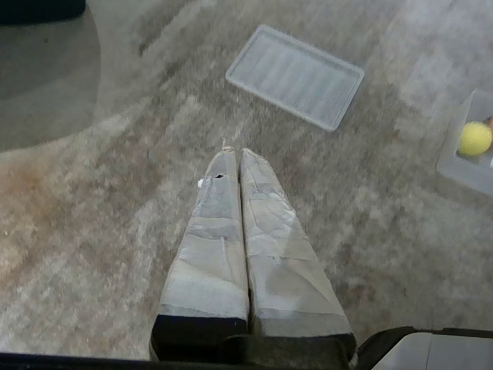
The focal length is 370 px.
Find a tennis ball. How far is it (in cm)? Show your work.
Location: (476, 135)
Opposite edges: (472, 156), (479, 122)
Size in pixels = sqrt((479 - 472)**2 + (156 - 122)**2) = 35 px
Actual size ~ 6.7 cm
Distance = focal length * actual size / size in pixels = 370 * 6.7 / 35 = 70.8 cm
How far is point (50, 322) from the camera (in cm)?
62.4
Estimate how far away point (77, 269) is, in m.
0.657
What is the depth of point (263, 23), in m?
0.875
